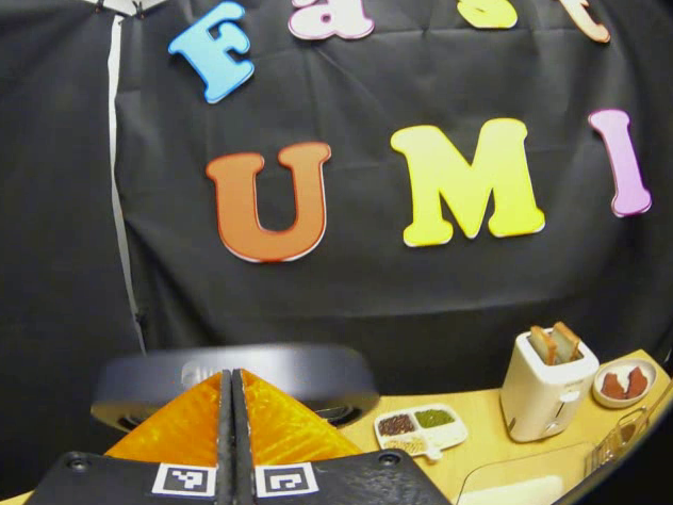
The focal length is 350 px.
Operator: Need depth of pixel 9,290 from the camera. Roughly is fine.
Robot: approximately 50 centimeters
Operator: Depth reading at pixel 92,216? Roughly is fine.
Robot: approximately 72 centimeters
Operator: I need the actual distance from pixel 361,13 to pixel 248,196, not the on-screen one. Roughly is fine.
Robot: approximately 65 centimeters
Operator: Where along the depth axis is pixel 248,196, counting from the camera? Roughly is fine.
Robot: approximately 78 centimeters
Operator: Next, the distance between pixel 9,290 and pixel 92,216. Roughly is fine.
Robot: approximately 33 centimeters
